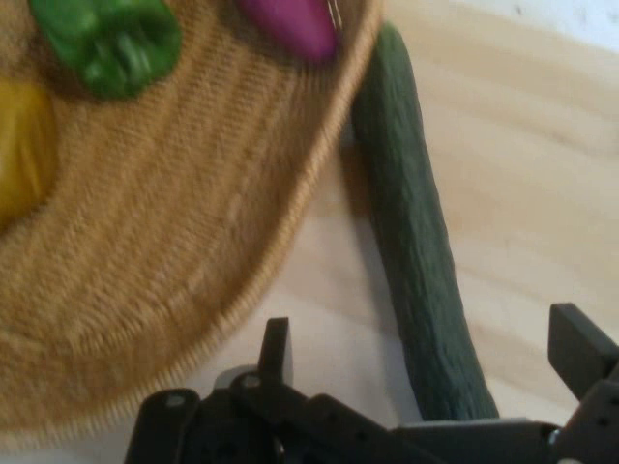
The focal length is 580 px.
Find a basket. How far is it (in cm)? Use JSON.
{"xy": [193, 242], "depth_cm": 31.7}
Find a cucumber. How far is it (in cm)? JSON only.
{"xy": [410, 232], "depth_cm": 28.9}
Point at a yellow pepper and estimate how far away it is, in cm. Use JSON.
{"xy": [18, 156], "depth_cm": 29.8}
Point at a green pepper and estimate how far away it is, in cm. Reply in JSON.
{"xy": [111, 39], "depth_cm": 31.0}
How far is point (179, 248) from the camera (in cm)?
31.6
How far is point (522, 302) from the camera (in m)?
0.309
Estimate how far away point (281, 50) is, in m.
0.347
